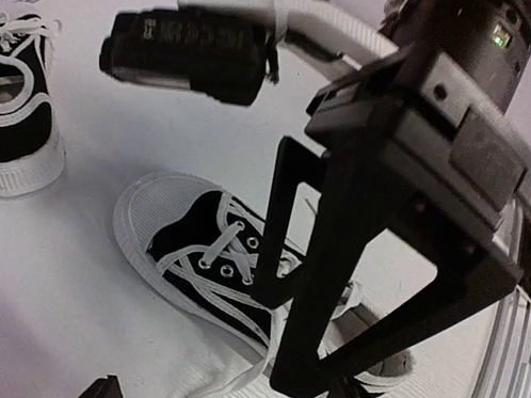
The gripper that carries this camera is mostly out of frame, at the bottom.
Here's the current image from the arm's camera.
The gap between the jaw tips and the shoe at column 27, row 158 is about 22.3 centimetres.
